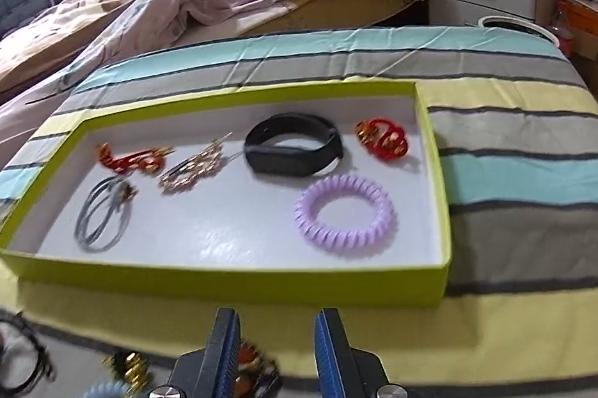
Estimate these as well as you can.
**Question:** Which of these is closer to the viewer: the black wristband located at (285,161) or the lime-green box? Reply in plain English.
**Answer:** The black wristband located at (285,161) and the lime-green box differ in depth, and the closer of them is the lime-green box.

**Question:** For a two-finger grasp, how wide is the black wristband located at (285,161)? Reply in plain English.
**Answer:** The breadth of the black wristband located at (285,161) is about 0.062 meters.

